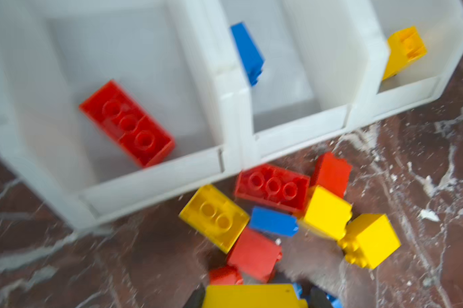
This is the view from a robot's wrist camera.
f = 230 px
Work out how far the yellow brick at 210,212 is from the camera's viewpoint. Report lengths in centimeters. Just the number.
18.5
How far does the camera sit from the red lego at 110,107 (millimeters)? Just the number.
174
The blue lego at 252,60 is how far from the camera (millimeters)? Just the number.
197
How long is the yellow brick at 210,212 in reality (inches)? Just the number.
1.9
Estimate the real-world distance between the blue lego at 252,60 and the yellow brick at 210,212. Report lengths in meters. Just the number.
0.127
